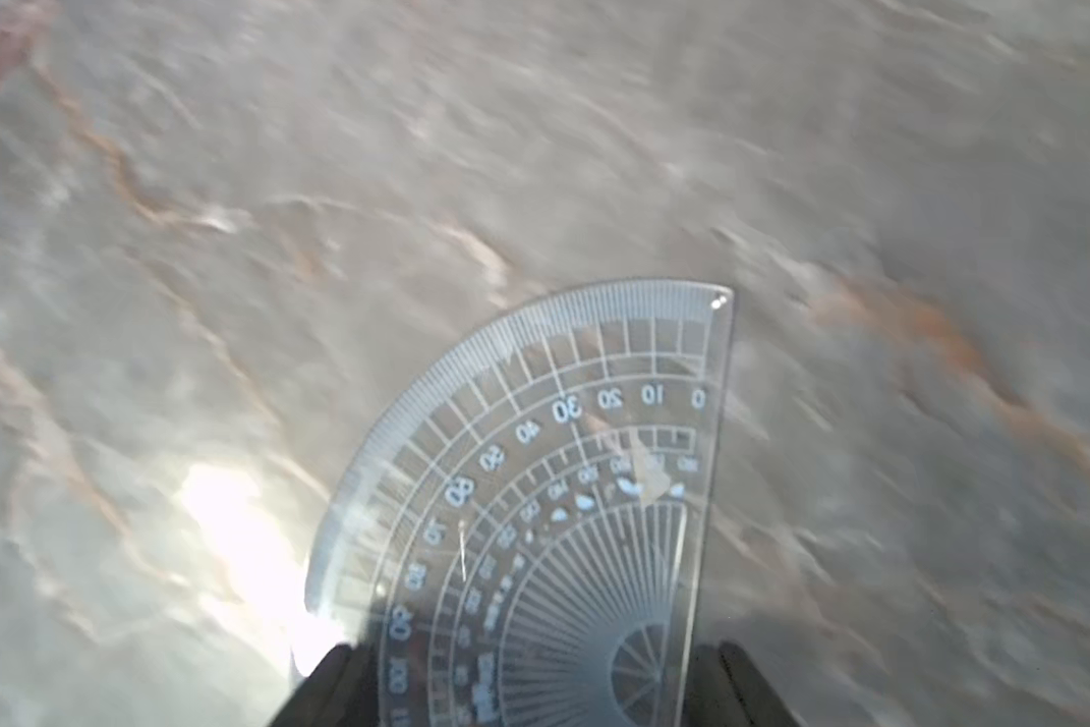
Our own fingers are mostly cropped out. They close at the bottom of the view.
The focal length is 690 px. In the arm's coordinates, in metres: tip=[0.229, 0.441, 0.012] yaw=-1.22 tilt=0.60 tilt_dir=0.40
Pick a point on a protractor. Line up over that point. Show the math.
Protractor: at (506, 552)
Going straight down, the gripper lands at: (530, 687)
Offset right in the picture ≈ -0.003 m
Offset up in the picture ≈ 0.017 m
Picture right, in the arm's axes = (cos(yaw), sin(yaw)) = (cos(-1.22), sin(-1.22)) = (0.344, -0.939)
Picture up, in the arm's axes = (-sin(yaw), cos(yaw)) = (0.939, 0.344)
Move = offset right × picture right + offset up × picture up = -0.003 × (0.344, -0.939) + 0.017 × (0.939, 0.344) = (0.015, 0.009) m
New position = tip + move = (0.229, 0.441) + (0.015, 0.009) = (0.244, 0.450) m
Distance to move = √(0.015² + 0.009²) = 0.017 m
Lined up before moving (within 0.02 m)? 0.017 < 0.02, so yes
